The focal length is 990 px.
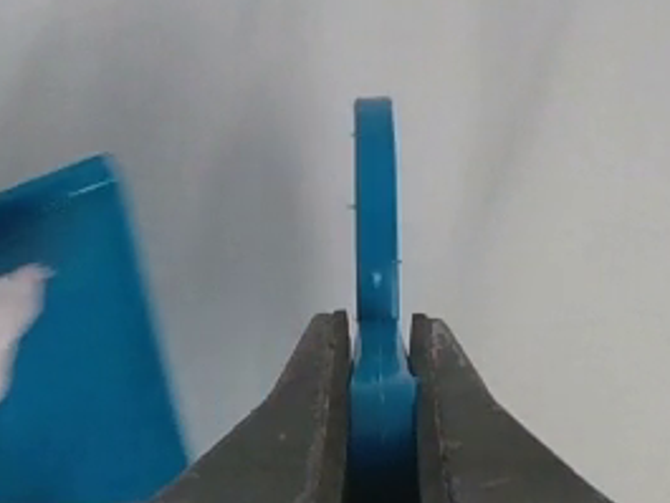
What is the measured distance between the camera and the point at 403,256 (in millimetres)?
369

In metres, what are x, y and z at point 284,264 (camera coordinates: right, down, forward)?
(-0.019, 0.004, 0.367)

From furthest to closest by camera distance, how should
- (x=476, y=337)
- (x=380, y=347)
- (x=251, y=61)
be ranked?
1. (x=251, y=61)
2. (x=476, y=337)
3. (x=380, y=347)

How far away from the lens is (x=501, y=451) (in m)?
0.093

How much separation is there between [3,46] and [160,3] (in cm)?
6.3

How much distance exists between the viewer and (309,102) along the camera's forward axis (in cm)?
38.3

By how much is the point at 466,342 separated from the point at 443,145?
7.7cm

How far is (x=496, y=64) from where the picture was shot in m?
0.386

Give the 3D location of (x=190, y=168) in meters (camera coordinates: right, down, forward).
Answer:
(-0.055, -0.033, 0.377)

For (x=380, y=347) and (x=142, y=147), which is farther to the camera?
(x=142, y=147)

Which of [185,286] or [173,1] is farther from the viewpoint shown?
[173,1]

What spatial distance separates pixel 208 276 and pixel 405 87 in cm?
10.6

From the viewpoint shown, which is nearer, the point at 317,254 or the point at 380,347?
the point at 380,347

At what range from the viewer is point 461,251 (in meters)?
0.367

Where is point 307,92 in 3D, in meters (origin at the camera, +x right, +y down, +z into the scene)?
(-0.011, -0.063, 0.384)

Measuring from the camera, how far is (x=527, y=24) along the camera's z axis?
0.390m

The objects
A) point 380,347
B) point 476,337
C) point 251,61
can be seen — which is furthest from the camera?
point 251,61

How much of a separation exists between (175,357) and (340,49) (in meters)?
0.135

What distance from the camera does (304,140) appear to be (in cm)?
37.9

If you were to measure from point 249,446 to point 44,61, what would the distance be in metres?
0.325

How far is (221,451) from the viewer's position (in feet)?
0.314

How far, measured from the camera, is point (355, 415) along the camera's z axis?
0.366 ft

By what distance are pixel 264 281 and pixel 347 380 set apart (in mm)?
250
